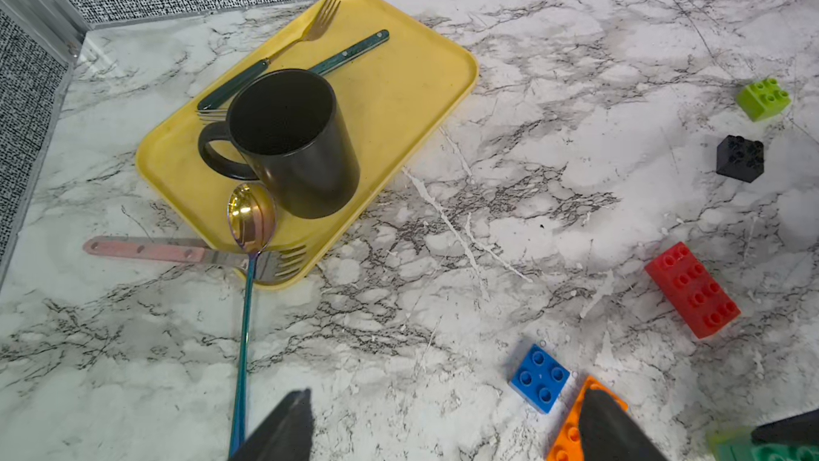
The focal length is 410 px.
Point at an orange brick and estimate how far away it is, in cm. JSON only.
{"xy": [565, 457], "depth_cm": 27.2}
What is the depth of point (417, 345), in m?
0.314
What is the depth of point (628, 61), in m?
0.445
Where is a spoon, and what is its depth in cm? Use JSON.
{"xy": [250, 203], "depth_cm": 32.8}
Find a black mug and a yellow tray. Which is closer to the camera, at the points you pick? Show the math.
Black mug: pixel (282, 124), depth ≈ 34.7 cm
Yellow tray: pixel (399, 89), depth ≈ 42.5 cm
Comparison: 34.7 < 42.5
Closer to the camera: black mug
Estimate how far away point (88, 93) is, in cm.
43.7
